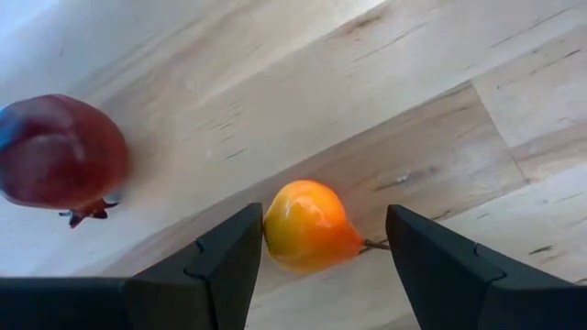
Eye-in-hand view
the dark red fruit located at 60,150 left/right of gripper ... Left
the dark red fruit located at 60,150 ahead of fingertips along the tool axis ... 1.1 centimetres
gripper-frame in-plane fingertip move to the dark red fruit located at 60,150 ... Left by 10.0 centimetres / up by 2.3 centimetres
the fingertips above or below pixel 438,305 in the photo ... Above
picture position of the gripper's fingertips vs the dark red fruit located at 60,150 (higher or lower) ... Lower
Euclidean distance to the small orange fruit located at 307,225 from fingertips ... 1.1 centimetres
